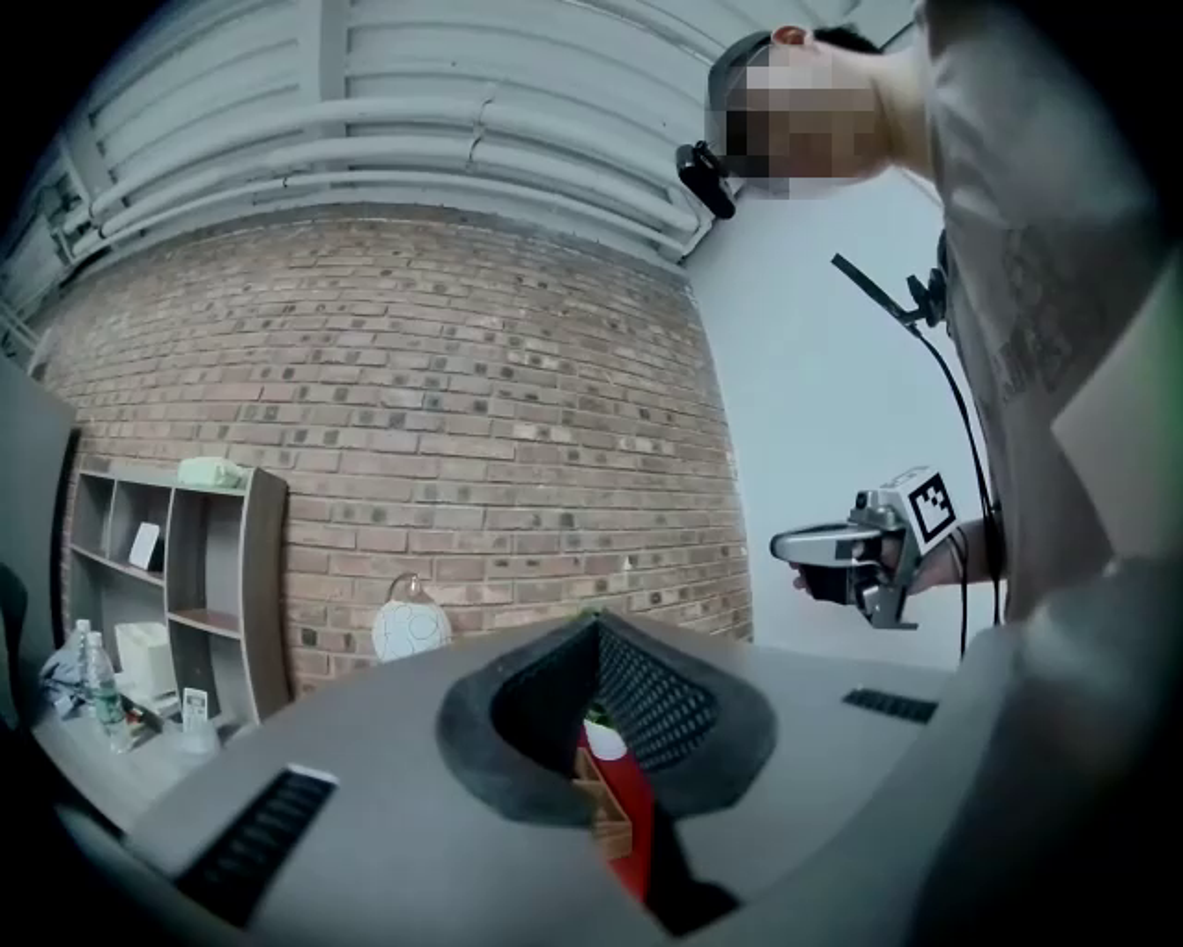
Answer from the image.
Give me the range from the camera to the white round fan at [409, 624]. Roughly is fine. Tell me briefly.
The white round fan at [409, 624] appears at a camera distance of 35 cm.

